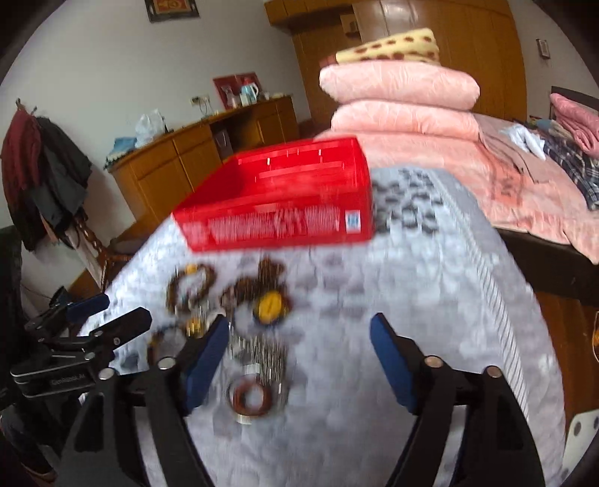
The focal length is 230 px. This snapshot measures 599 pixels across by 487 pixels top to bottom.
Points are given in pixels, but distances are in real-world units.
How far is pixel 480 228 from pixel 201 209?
336 millimetres

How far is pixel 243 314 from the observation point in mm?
205

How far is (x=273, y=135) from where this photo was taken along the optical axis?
2.296 m

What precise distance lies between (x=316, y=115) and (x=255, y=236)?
4185mm

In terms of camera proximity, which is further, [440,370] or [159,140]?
[159,140]

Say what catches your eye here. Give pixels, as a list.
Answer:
- bed (524, 202)
- dark red ring (255, 398)

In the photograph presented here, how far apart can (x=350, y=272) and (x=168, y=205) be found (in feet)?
5.343

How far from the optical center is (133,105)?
1.260m

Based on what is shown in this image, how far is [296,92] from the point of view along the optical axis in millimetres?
3189

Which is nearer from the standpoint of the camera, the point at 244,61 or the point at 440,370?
the point at 440,370

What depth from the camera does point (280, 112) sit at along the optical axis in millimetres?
2309

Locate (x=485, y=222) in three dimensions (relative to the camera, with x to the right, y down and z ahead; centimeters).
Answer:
(23.8, -4.3, 22.3)

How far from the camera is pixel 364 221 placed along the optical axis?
0.737 feet

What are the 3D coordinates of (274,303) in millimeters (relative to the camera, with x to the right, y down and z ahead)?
(-22, 42, 200)

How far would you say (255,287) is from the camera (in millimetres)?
218

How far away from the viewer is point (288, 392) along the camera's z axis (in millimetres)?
142

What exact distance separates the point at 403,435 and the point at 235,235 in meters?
0.253

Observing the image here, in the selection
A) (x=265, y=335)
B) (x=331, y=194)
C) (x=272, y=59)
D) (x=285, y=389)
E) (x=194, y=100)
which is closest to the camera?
(x=285, y=389)
